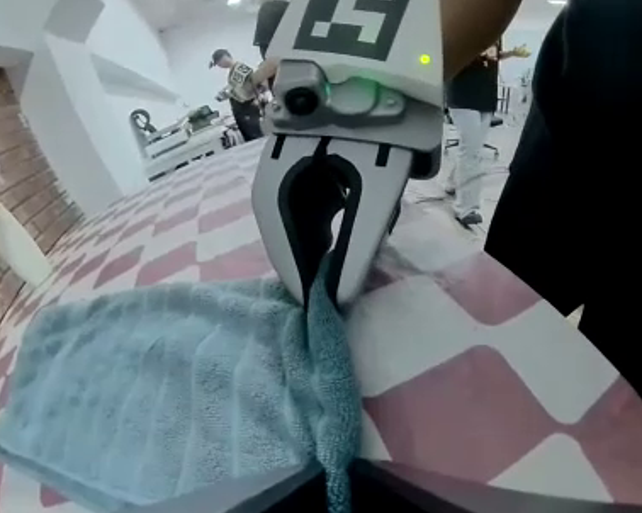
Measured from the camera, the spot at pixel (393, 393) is 4.6 inches away.
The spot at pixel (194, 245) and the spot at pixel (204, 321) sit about 6.6 inches from each other.
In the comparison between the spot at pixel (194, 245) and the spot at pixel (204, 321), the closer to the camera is the spot at pixel (204, 321).
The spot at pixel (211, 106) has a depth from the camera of 136.8 inches.
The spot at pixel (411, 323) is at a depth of 6.0 inches.
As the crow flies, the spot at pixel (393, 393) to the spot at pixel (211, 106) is 170.8 inches.
